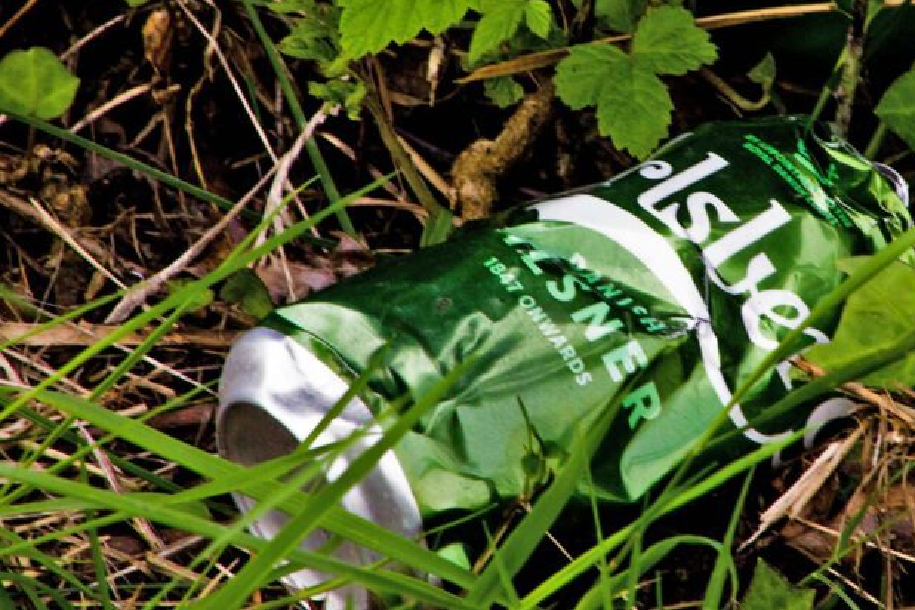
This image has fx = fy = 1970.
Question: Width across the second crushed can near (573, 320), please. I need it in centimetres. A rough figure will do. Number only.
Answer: 6

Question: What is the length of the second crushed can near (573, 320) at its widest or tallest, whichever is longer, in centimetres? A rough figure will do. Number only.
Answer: 14

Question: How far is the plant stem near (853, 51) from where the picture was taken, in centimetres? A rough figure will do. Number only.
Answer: 45

